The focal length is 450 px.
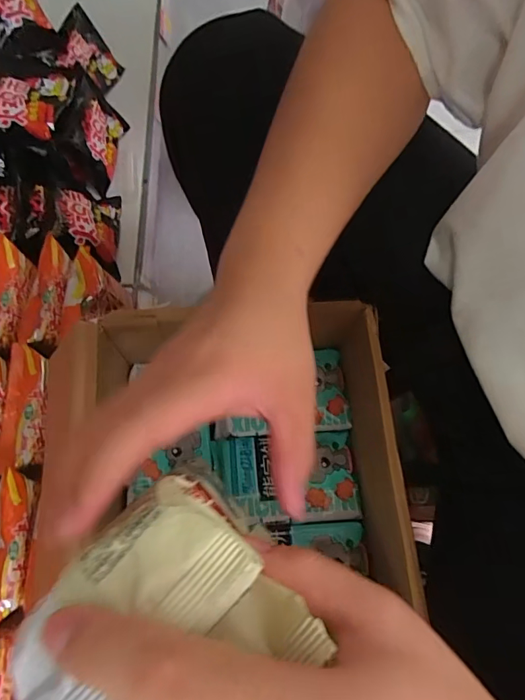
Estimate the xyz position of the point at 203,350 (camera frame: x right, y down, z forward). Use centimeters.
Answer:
(-2.9, 0.0, 21.0)

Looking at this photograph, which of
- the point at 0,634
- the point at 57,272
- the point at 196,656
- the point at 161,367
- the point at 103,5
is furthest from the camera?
the point at 103,5

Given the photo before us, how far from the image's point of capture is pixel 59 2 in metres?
1.08

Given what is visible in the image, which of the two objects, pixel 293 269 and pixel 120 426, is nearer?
pixel 120 426

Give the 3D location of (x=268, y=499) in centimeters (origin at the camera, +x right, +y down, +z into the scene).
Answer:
(0.4, 14.4, 43.6)

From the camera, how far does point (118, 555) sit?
0.15m

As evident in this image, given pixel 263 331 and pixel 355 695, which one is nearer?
pixel 355 695

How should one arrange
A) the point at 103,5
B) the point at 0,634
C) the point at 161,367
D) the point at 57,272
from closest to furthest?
the point at 161,367 → the point at 0,634 → the point at 57,272 → the point at 103,5

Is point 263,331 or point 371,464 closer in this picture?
point 263,331

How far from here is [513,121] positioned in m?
0.29

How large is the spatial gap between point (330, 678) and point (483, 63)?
0.32 meters

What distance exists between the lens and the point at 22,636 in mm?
145

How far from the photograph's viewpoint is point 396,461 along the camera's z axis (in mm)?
457

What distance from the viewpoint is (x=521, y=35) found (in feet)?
0.81

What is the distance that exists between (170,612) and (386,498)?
1.132ft

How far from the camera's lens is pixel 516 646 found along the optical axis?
0.35 meters

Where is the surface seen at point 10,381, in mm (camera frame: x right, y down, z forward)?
(-283, 35, 479)

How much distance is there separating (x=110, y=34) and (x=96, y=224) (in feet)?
3.01

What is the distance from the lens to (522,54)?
25.5cm

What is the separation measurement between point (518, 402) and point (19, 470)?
0.46 m

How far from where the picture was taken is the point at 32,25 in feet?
2.12

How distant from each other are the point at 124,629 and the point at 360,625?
7.7cm

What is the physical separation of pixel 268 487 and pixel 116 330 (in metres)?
0.21
